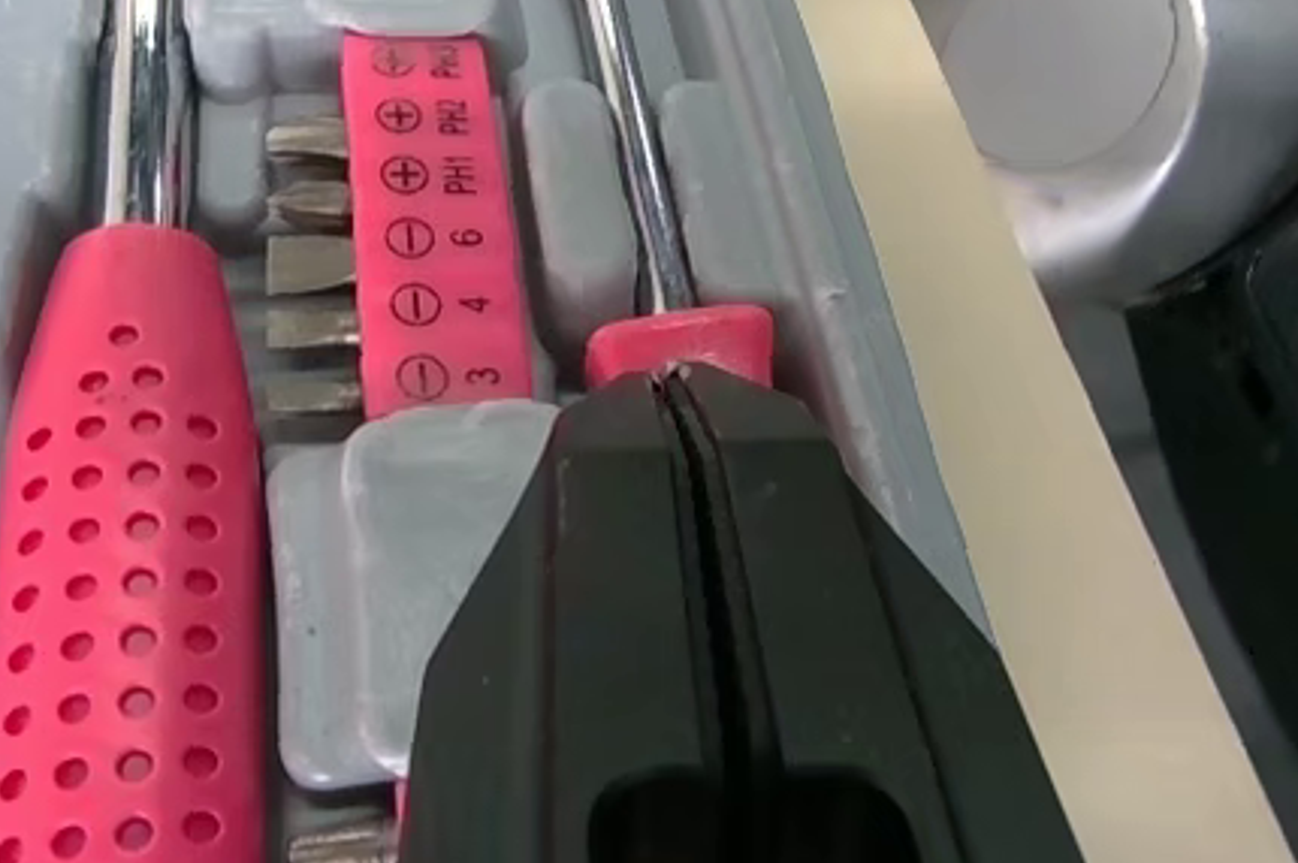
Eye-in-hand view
**Question:** How wide does the hand have to open to take the bit strip, in inches? Number only.
**Answer:** 0.7

**Question:** How far into the scene is the hammer, counting from the camera, in inches? Number only.
**Answer:** 3.9

**Question:** Need depth of the bit strip from the camera. Report lengths in inches. Number only.
**Answer:** 4.8

